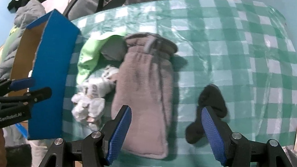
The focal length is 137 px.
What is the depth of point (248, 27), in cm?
24.4
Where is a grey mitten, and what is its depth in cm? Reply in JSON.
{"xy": [145, 95], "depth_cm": 20.8}
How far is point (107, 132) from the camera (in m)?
0.077
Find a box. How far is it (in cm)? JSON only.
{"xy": [53, 72], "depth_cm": 24.0}
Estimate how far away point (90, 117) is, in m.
0.226
